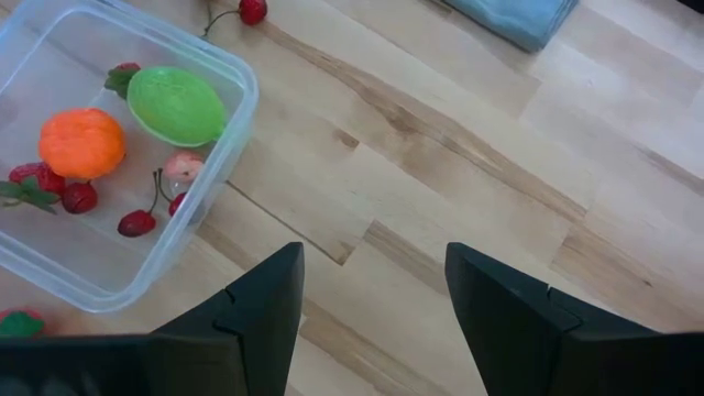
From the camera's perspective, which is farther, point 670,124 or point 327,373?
point 670,124

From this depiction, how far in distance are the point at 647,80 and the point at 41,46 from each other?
46.8cm

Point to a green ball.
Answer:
(176, 105)

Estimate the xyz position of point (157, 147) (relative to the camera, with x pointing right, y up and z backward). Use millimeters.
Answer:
(-150, 38, -279)

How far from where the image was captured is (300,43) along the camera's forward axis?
0.303 m

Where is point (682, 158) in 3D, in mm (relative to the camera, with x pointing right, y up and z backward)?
(270, 31, -289)

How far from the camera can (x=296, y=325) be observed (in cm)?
9.4

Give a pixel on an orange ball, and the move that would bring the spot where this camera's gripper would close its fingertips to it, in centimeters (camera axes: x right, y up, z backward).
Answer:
[80, 143], offset (-19.2, 5.5, -13.0)

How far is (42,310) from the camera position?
256 millimetres

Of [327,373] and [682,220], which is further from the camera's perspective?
[682,220]

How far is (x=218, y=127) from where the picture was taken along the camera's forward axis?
255 millimetres

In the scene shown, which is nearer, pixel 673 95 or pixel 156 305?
pixel 156 305

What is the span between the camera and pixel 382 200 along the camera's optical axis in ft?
0.911

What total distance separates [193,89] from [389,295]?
200 mm

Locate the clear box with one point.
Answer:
[238,105]

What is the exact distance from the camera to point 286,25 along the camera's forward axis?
306 mm

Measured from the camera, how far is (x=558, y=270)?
0.269m

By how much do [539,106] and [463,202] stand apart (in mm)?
107

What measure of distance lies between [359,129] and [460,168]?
0.086m

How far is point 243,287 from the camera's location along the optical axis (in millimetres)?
74
